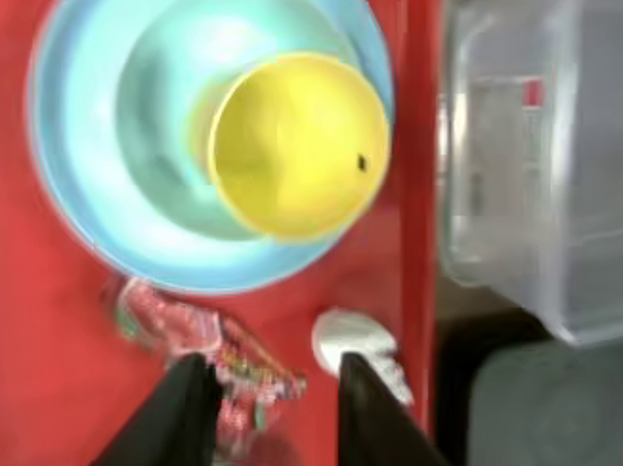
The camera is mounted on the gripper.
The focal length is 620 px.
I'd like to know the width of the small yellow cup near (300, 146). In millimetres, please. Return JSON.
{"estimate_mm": 75}

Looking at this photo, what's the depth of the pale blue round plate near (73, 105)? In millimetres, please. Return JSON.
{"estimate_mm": 296}

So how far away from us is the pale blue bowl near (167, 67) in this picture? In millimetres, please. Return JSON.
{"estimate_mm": 312}

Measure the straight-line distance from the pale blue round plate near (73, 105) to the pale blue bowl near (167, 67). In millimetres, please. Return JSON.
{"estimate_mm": 49}

